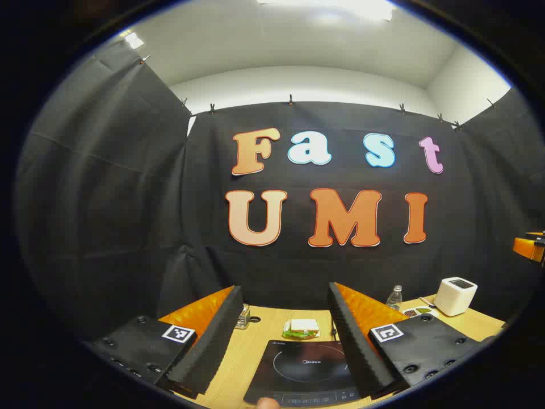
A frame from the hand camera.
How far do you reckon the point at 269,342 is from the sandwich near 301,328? 15.1 cm
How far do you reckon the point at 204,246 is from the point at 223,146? 63.0 cm
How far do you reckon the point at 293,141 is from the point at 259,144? 18.2 cm
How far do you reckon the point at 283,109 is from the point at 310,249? 87.4 cm
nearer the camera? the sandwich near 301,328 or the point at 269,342 The point at 269,342
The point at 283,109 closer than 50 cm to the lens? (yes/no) No
